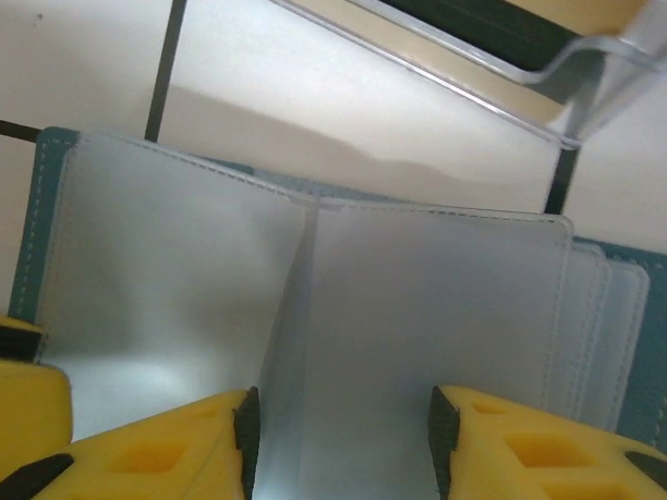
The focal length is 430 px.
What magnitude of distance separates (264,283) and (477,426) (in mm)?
52

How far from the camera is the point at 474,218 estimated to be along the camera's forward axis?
0.09 m

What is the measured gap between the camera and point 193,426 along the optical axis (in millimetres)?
73

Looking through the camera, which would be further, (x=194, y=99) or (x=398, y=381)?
(x=194, y=99)

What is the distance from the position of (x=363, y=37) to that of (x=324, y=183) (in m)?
0.03

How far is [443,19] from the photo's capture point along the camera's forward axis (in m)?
0.08

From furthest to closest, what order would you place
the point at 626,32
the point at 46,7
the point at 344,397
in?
the point at 46,7 > the point at 344,397 > the point at 626,32

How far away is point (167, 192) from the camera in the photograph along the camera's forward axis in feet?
0.33

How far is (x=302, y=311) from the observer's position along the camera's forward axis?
0.09 metres

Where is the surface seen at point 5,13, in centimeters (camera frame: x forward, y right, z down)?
(11.9, -9.0, -6.5)

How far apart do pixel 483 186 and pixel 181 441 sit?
78 millimetres

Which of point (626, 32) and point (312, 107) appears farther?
point (312, 107)

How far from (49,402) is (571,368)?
0.319 ft

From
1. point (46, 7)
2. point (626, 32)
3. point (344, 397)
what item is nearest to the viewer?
point (626, 32)

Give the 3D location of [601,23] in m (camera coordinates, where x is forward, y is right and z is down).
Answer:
(0.070, 0.044, -0.037)

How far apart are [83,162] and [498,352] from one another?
0.11m

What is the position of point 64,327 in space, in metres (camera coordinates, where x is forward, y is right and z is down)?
(0.107, -0.067, 0.019)

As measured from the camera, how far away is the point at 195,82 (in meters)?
0.11

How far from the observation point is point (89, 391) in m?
0.10

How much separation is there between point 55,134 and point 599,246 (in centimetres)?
13.5

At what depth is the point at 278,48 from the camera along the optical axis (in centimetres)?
10.4

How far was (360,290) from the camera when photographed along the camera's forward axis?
9.0 centimetres
